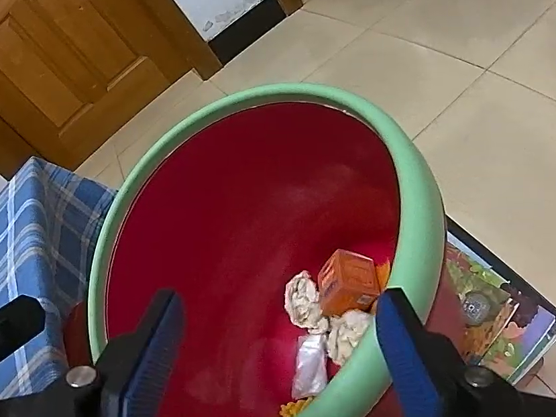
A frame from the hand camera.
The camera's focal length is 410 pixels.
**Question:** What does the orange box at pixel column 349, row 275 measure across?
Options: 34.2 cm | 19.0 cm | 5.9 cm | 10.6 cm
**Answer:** 5.9 cm

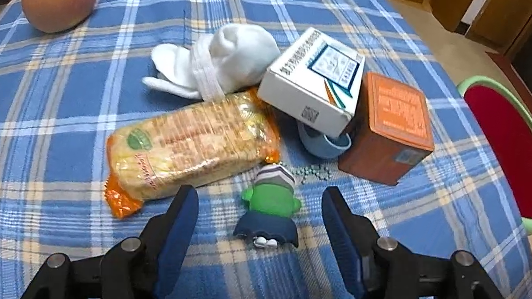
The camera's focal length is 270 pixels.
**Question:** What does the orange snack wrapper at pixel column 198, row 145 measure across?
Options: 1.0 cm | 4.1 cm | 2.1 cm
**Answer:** 4.1 cm

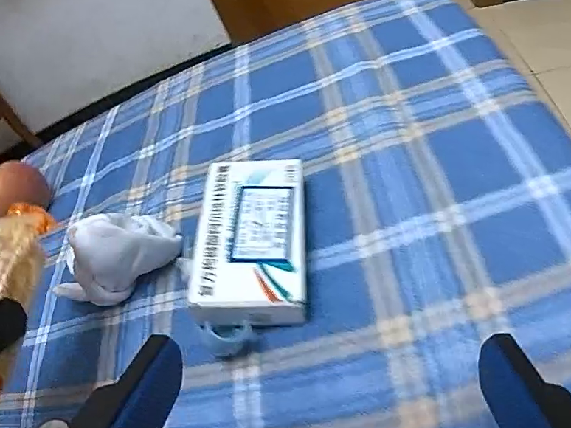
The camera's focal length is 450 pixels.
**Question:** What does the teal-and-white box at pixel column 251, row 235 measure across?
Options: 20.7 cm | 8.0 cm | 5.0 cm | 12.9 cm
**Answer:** 5.0 cm

